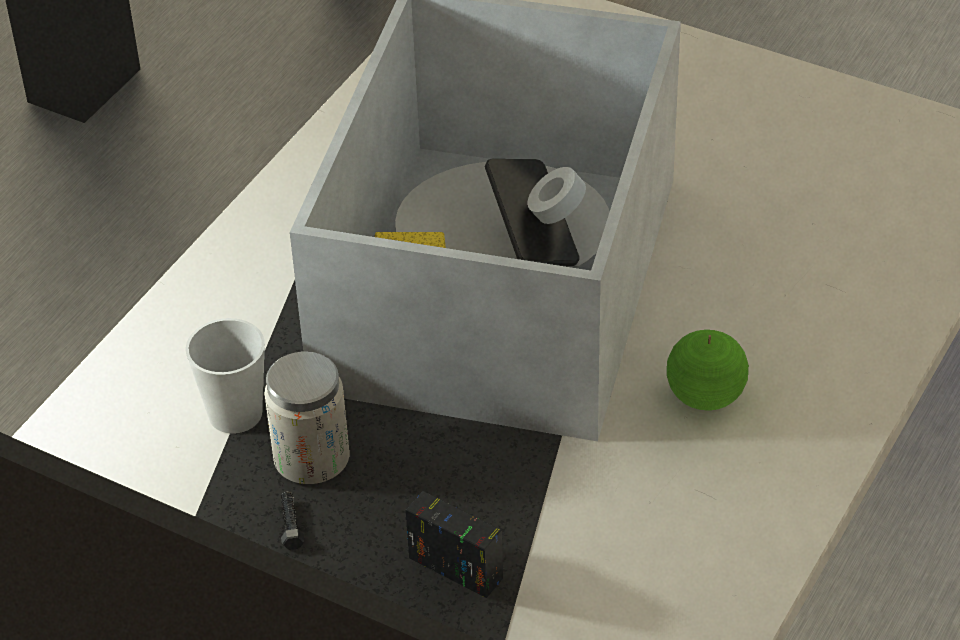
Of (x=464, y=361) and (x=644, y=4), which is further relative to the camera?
(x=644, y=4)

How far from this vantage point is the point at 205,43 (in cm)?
402.9

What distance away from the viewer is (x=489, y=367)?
217.4cm

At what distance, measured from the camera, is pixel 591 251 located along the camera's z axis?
2.31 metres

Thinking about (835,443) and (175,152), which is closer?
(835,443)

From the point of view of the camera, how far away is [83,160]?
3807mm

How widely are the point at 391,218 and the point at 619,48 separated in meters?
0.31

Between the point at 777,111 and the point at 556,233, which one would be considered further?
the point at 777,111

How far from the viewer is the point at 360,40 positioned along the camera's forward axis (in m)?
4.02

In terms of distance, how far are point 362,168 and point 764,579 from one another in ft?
1.95

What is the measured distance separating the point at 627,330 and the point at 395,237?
10.15 inches

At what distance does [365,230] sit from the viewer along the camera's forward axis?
234.6cm

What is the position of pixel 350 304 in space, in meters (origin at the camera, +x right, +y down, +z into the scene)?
(-0.125, -0.015, 2.161)

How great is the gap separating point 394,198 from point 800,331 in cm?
46.9

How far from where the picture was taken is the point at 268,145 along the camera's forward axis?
12.540ft

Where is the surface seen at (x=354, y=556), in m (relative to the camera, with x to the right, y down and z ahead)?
(-0.119, 0.224, 2.114)

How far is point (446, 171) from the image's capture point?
2426mm
